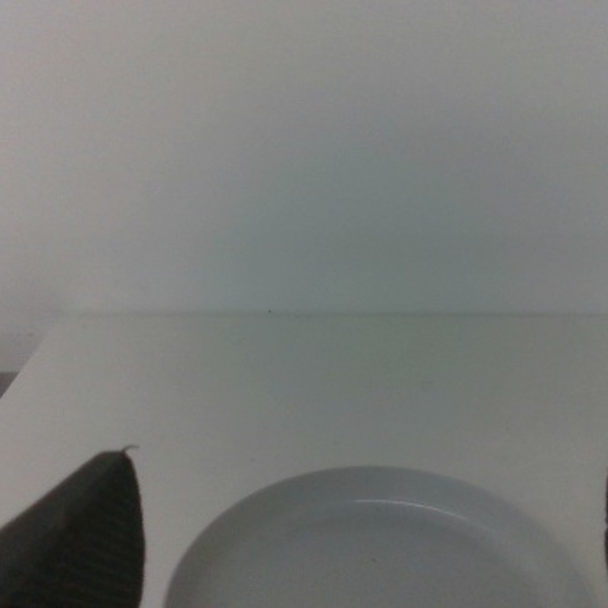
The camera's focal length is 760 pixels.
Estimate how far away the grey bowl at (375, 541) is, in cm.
36.6
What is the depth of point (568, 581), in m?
0.361
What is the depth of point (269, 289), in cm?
64.9
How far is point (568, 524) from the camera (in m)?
0.405
